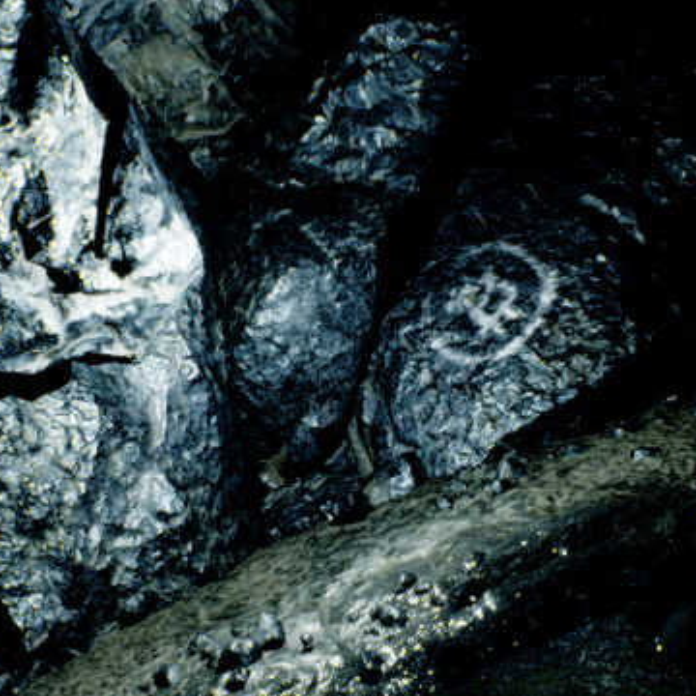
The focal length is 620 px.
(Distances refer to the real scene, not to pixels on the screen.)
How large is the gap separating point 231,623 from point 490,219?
6.35 meters

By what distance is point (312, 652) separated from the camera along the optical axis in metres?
4.48

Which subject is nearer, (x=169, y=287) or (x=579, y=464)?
(x=169, y=287)

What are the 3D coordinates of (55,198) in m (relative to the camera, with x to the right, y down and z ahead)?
(-1.70, -0.85, 3.66)

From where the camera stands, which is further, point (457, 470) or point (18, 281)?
point (457, 470)

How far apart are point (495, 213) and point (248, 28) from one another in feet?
13.1

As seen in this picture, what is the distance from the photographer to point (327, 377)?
8.83 meters

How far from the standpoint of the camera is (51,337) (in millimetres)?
4166

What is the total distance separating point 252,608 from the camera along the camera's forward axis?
5956 mm

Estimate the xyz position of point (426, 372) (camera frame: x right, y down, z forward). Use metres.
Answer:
(1.09, 0.37, 8.66)

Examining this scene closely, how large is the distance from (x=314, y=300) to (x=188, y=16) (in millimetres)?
3499

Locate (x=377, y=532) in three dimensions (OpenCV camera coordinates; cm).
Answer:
(33, 205, 666)

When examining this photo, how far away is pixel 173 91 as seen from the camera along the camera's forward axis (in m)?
7.66

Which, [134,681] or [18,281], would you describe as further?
[134,681]

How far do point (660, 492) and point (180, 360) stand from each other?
5360 millimetres

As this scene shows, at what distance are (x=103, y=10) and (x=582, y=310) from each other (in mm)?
6045

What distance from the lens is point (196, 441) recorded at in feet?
25.1

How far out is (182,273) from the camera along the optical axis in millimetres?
5145

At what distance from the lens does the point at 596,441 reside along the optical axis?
702cm

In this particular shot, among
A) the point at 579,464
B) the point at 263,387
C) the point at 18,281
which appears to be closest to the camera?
the point at 18,281

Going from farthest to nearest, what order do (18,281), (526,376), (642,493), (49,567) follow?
(526,376), (49,567), (642,493), (18,281)

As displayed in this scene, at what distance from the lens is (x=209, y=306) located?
8.00 meters

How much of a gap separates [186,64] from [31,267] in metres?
4.73
